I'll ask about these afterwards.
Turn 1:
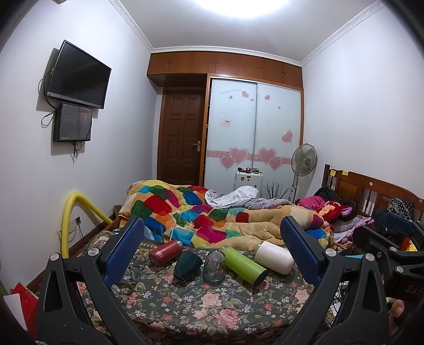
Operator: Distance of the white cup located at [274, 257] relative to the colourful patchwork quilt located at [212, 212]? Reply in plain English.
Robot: The segment joining the colourful patchwork quilt located at [212, 212] and the white cup located at [274, 257] has a length of 0.65 meters.
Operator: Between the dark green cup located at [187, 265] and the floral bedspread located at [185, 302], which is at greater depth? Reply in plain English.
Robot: Between the dark green cup located at [187, 265] and the floral bedspread located at [185, 302], the greater distance from the camera belongs to the dark green cup.
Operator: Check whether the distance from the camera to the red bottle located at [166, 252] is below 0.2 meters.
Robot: No.
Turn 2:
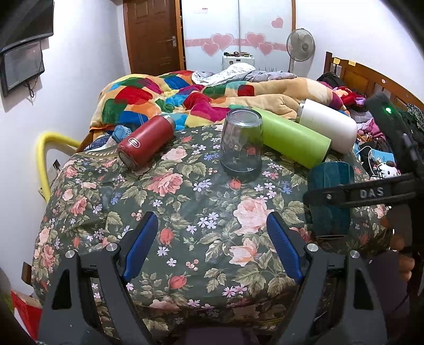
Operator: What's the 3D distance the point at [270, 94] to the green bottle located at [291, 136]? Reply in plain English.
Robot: From the point at [270, 94] to the green bottle located at [291, 136] it is 0.54 meters.
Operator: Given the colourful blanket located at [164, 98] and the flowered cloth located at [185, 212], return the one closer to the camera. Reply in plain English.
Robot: For the colourful blanket located at [164, 98] versus the flowered cloth located at [185, 212], closer to the camera is the flowered cloth.
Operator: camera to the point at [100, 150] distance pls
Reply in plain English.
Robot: The point at [100, 150] appears at a camera distance of 0.51 meters.
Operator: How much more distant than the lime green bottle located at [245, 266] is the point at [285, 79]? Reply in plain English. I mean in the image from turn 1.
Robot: Relative to the camera, the point at [285, 79] is deeper than the lime green bottle located at [245, 266] by 1.70 meters.
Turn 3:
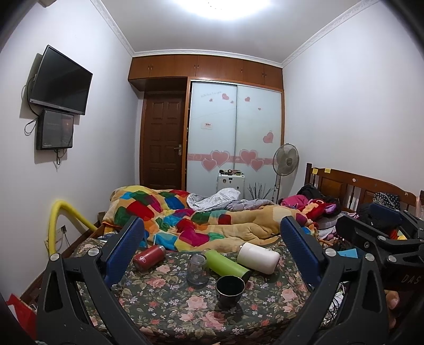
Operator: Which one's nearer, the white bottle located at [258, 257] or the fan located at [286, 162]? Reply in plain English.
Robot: The nearer to the camera, of the white bottle located at [258, 257] and the fan located at [286, 162], is the white bottle.
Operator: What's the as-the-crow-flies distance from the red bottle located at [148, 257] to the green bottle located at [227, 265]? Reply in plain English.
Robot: The direct distance between the red bottle located at [148, 257] and the green bottle located at [227, 265] works out to 0.25 meters.
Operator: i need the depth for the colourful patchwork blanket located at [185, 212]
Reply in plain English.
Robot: Relative to the camera, the colourful patchwork blanket located at [185, 212] sits at a depth of 1.06 meters.
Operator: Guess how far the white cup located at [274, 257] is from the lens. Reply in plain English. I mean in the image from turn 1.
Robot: In camera coordinates, the white cup located at [274, 257] has a depth of 0.44 meters.
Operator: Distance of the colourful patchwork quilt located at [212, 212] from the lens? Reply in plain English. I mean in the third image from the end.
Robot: The distance from the camera to the colourful patchwork quilt located at [212, 212] comes out to 1.06 meters.
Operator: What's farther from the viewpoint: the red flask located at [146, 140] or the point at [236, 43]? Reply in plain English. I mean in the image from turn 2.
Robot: Of the two, the red flask located at [146, 140] and the point at [236, 43], the farther is the point at [236, 43].
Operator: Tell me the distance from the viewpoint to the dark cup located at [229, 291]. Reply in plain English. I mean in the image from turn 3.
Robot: The dark cup located at [229, 291] is at a depth of 0.35 meters.
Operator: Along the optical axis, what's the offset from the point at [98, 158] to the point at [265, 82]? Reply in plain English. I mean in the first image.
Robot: The difference in camera distance, the point at [265, 82] minus the point at [98, 158], is 0.78 meters.
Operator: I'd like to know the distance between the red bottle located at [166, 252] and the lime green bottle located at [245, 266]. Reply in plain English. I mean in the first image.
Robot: The estimated distance from the lime green bottle located at [245, 266] to the red bottle located at [166, 252] is 0.25 meters.
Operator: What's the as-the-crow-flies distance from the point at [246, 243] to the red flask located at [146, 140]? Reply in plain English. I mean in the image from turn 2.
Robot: As the crow flies, the point at [246, 243] to the red flask located at [146, 140] is 0.22 meters.
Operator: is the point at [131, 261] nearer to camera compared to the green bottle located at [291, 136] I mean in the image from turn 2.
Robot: Yes.
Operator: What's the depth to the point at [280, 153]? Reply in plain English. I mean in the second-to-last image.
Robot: The distance from the camera to the point at [280, 153] is 0.28 meters.
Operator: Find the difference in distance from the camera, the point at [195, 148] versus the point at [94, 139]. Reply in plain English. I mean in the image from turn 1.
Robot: The depth gap between the point at [94, 139] and the farther point at [195, 148] is 1.66 meters.
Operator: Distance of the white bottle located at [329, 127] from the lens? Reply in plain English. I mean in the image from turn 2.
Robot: The white bottle located at [329, 127] sits 0.25 meters from the camera.
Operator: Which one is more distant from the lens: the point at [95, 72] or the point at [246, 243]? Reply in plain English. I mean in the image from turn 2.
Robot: Seen from the camera, of the point at [95, 72] and the point at [246, 243] the further one is the point at [95, 72].
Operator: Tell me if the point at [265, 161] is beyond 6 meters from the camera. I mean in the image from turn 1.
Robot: No.
